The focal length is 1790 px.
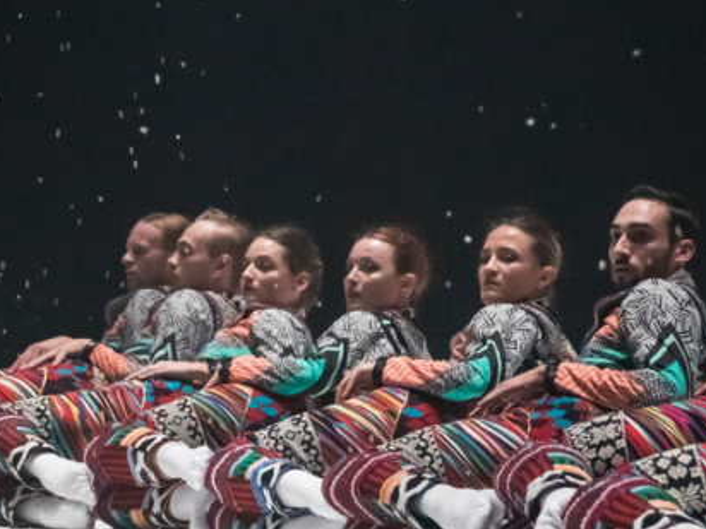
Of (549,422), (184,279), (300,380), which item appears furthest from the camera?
(184,279)

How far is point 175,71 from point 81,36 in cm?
51

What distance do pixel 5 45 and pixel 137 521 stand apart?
4.27m

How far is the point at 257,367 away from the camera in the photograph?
5624mm

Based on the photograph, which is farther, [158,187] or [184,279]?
[158,187]

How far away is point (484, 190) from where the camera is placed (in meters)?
8.86

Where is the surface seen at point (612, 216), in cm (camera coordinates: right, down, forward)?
(126, -23, 862)

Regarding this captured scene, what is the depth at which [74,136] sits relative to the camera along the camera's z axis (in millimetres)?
9313

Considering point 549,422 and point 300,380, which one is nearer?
point 549,422

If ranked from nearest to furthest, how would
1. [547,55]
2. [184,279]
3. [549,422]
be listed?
[549,422], [184,279], [547,55]

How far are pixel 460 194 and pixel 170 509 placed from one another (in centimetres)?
379

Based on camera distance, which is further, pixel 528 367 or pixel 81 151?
pixel 81 151

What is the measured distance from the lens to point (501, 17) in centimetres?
881

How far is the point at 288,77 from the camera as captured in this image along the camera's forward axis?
9.15 metres

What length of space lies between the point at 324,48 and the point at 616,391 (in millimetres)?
4950

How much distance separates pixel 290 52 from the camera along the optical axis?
30.0 ft

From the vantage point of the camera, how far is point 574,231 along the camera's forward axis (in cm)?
867

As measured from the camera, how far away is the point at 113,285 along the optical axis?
9.44 metres

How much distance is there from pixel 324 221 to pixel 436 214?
0.57 metres

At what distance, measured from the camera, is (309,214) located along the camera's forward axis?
9.09m

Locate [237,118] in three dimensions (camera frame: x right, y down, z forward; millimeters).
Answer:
(-583, -741, 9201)

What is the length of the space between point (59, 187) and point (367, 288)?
161 inches

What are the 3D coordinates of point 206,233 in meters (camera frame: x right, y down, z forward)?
(-0.52, -0.11, 6.50)
